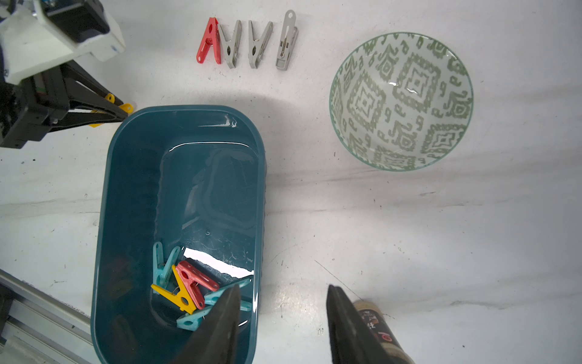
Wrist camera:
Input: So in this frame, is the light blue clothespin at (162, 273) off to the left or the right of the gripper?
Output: left
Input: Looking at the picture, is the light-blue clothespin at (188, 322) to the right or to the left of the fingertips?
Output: left
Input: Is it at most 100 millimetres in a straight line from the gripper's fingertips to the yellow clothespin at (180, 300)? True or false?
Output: false
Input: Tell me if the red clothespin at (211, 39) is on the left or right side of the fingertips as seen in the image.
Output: left
